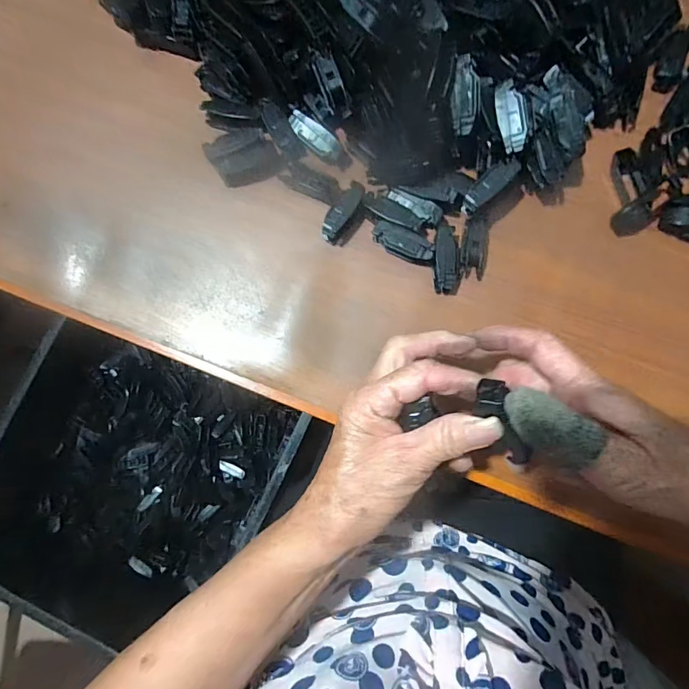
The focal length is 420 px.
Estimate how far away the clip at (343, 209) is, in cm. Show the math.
Opposite edges: (360, 184), (324, 240)
Actual size ≈ 5.2 cm
Apparent size = √((360 - 324)² + (240 - 184)²) = 67 px
Depth = focal length · actual size / apparent size = 420 · 5.2 / 67 = 32.6 cm
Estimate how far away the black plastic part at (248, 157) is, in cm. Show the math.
Opposite edges: (216, 171), (272, 142)
Actual size ≈ 5.1 cm
Apparent size = √((272 - 216)² + (171 - 142)²) = 63 px
Depth = focal length · actual size / apparent size = 420 · 5.1 / 63 = 34.0 cm
